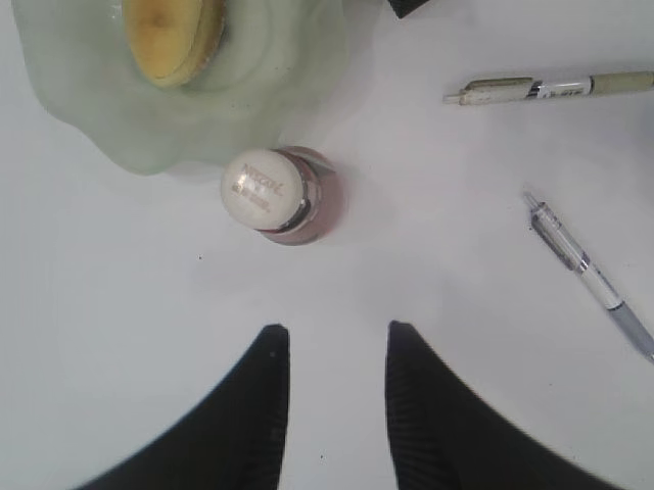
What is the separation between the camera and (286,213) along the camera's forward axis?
0.201 meters

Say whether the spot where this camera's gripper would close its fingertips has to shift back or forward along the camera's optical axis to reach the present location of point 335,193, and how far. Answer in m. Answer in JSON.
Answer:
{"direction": "forward", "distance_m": 0.159}

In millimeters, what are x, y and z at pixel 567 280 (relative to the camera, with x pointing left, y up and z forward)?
(-164, -35, 346)

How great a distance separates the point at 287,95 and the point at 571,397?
28.3 centimetres

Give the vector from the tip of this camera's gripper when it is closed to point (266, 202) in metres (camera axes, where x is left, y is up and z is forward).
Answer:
(0.026, 0.042, 0.075)

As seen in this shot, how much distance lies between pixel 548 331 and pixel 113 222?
31.9 cm

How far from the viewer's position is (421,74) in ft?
1.149

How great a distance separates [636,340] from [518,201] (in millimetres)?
120

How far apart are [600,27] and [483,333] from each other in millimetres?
221

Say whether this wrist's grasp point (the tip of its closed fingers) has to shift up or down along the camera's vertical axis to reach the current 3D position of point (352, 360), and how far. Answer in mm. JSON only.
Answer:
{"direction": "down", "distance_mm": 63}

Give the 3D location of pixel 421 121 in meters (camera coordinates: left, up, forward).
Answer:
(-0.066, 0.074, 0.351)

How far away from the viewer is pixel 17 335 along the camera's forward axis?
15.10 inches

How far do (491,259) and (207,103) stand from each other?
0.746 feet

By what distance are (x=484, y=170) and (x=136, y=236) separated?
25.5 centimetres

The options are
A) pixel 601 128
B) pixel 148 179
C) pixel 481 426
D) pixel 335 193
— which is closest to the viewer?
pixel 481 426

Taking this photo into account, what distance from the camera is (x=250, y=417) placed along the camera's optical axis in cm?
7.9

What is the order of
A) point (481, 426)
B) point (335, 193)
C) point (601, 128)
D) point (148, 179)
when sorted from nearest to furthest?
1. point (481, 426)
2. point (335, 193)
3. point (601, 128)
4. point (148, 179)

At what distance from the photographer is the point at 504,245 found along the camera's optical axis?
34.9 centimetres

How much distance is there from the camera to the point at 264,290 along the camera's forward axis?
0.365m

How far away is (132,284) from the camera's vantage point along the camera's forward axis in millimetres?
374

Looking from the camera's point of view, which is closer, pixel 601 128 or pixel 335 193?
pixel 335 193

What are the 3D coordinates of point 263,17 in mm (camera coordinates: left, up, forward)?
(45, 148, 355)

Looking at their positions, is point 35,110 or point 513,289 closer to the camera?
point 513,289

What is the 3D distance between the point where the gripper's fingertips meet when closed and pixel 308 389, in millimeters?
259

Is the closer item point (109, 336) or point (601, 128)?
point (601, 128)

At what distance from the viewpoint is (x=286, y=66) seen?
1.159ft

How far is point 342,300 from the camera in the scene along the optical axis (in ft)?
1.181
